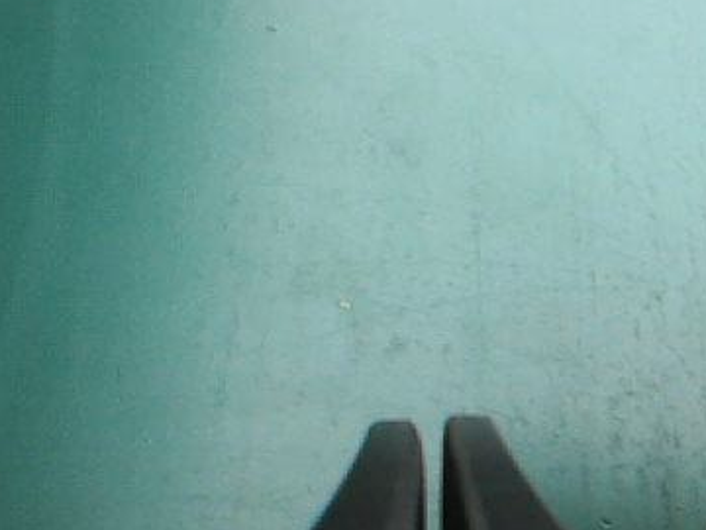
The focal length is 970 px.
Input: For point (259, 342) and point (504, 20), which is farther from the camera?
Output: point (504, 20)
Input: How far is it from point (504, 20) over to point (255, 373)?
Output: around 20.9 cm
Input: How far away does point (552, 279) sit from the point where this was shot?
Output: around 37.4 cm
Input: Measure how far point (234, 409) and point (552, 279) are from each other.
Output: around 13.4 cm
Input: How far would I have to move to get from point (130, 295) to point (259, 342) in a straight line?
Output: around 4.6 cm
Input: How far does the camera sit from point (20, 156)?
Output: around 34.7 cm
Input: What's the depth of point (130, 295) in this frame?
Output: around 33.1 cm
